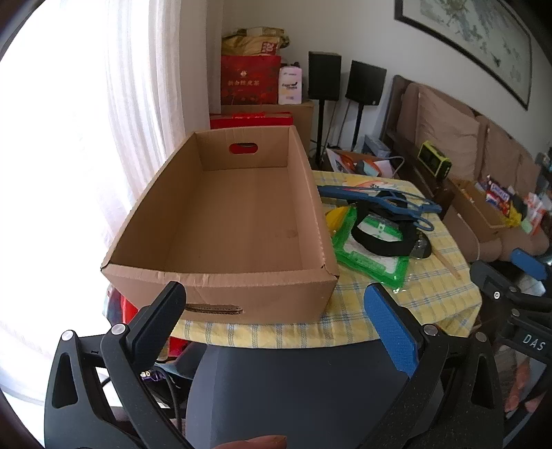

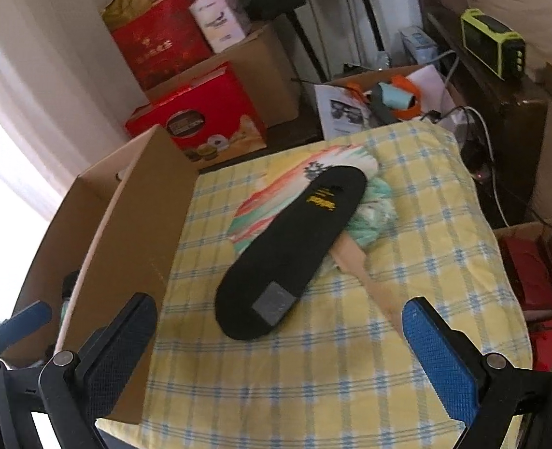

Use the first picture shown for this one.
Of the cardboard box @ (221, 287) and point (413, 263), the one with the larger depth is point (413, 263).
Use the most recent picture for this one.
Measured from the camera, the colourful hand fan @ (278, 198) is 36.3 centimeters away.
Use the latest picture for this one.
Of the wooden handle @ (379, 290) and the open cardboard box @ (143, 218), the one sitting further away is the open cardboard box.
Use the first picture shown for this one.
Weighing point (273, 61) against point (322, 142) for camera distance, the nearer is point (273, 61).
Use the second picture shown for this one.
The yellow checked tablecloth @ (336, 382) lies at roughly 21.4 centimeters from the camera.
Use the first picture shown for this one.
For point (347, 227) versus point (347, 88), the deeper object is point (347, 88).
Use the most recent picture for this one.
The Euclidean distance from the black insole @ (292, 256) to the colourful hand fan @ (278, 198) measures 9.7 centimeters.
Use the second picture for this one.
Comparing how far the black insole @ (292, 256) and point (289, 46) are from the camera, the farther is point (289, 46).
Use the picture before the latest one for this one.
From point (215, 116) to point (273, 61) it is 30.7 centimeters.
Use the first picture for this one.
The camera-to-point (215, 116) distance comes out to 70.3 centimeters.
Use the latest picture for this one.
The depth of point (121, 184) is 32.3 centimeters.
